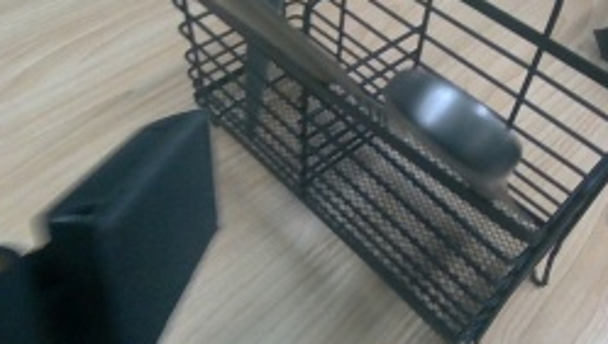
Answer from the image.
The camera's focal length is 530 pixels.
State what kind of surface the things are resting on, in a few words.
Light wood-grain surface
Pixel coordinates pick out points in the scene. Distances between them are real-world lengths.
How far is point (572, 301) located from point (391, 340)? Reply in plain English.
Measured point to point, point (572, 301) and point (391, 340) are 9.8 centimetres apart.
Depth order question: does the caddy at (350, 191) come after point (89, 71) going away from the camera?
no
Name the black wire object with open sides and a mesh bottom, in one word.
Basket
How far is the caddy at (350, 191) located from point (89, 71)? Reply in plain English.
The actual distance between the caddy at (350, 191) and point (89, 71) is close to 19.7 centimetres.
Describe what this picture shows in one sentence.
A black wire basket holding a dark metallic utensil with a rounded end sits on a light wood-grain surface, with a black gripper part at the left.
